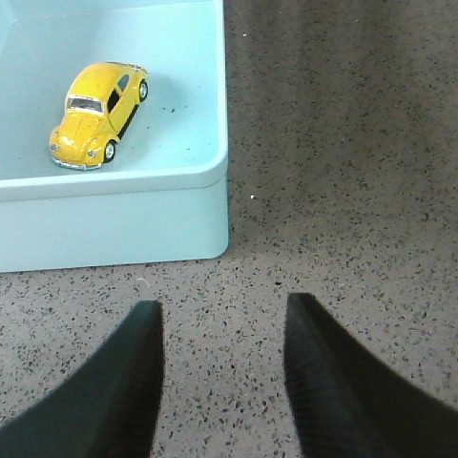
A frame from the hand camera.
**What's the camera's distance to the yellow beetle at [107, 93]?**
about 35.5 centimetres

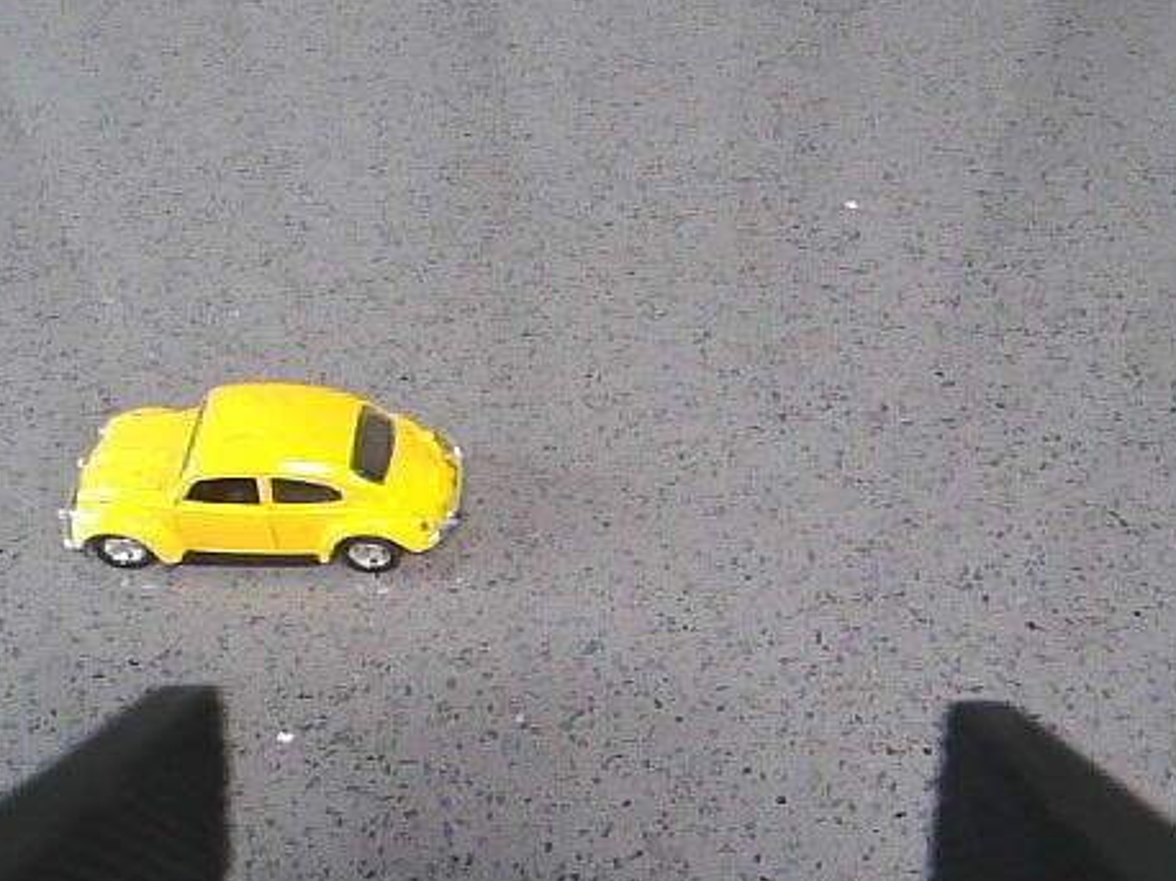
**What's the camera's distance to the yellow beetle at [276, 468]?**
about 33.9 centimetres

